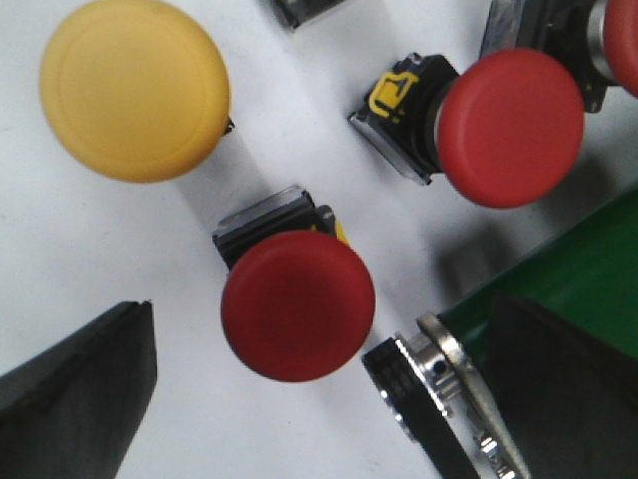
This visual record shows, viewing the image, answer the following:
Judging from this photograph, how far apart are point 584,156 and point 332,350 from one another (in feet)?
0.484

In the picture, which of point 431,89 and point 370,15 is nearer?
point 431,89

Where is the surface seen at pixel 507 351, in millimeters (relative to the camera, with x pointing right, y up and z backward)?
(38, -23, -103)

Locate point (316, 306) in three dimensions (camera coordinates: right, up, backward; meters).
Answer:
(0.000, -0.016, -0.123)

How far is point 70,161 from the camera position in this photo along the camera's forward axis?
6.85 inches

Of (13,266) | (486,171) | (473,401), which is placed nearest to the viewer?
(486,171)

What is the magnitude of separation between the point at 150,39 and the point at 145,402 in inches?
2.94

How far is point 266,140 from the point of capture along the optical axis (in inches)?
7.27

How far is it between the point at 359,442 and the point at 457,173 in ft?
0.484

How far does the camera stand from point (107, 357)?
0.289 ft

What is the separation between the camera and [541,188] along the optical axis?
125mm

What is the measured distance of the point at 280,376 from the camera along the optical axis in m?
0.126

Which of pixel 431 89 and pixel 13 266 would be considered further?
pixel 13 266

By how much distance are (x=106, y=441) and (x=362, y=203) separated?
0.130 metres

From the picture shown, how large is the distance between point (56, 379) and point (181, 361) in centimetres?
12.8

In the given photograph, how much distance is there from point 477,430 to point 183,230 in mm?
121

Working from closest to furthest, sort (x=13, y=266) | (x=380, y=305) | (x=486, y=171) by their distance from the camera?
(x=486, y=171) → (x=13, y=266) → (x=380, y=305)

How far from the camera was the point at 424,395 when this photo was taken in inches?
5.48

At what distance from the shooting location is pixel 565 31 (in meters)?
0.143

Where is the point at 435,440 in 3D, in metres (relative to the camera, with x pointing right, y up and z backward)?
(0.033, -0.057, -0.146)

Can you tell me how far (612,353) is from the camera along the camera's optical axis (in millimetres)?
80

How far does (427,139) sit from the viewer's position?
0.139m

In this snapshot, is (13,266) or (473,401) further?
(13,266)
